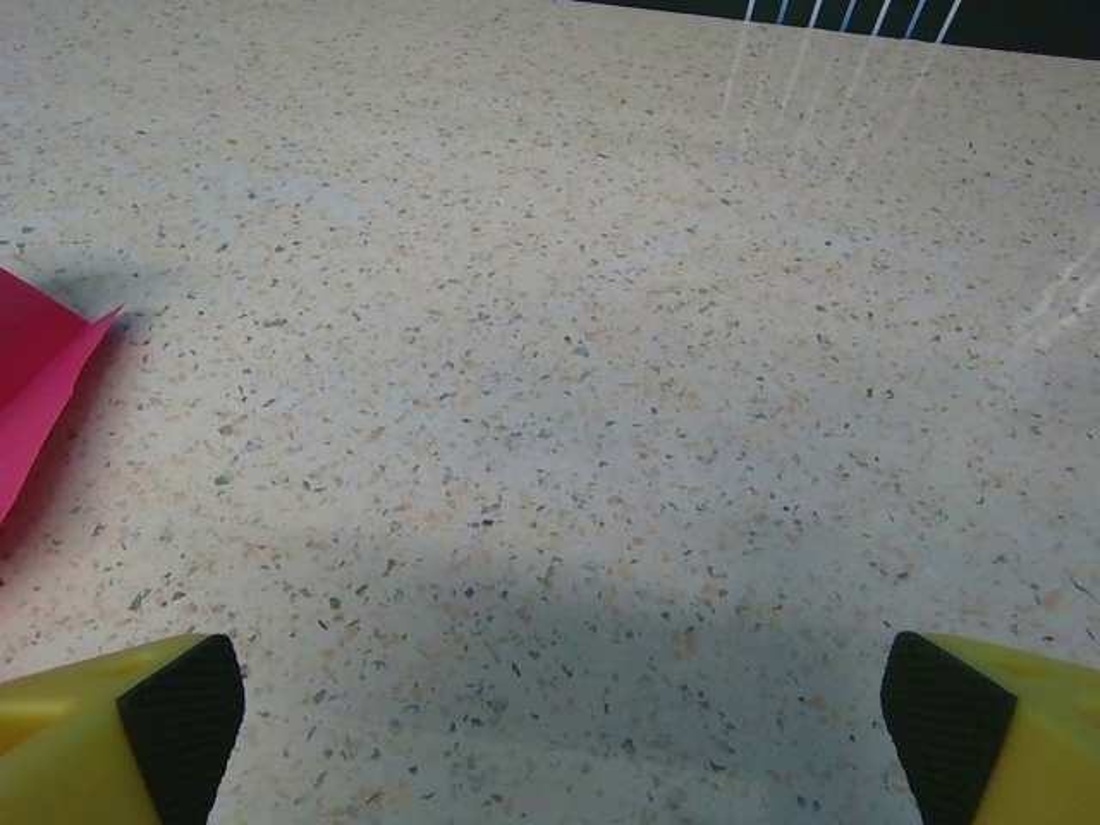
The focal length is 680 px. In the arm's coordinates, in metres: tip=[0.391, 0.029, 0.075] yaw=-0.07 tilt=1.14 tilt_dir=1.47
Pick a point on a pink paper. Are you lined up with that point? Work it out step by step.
Pink paper: at (47, 342)
Spot straight below the gripper: (540, 774)
Error right in the image: about -0.150 m
Error up in the image: about 0.113 m
Image right, in the arm's axes = (cos(yaw), sin(yaw)) = (cos(-0.07), sin(-0.07)) = (0.998, -0.070)
Image up, in the arm's axes = (-sin(yaw), cos(yaw)) = (0.070, 0.998)
Move = error right * image right + error up * image up = -0.150 * (0.998, -0.070) + 0.113 * (0.070, 0.998) = (-0.142, 0.123) m
Target = tip + move = (0.391, 0.029) + (-0.142, 0.123) = (0.249, 0.152) m
Length of the move = sqrt((-0.142)^2 + 0.123^2) = 0.188 m
Lined up (within 0.02 m)? 0.188 >= 0.02, so no
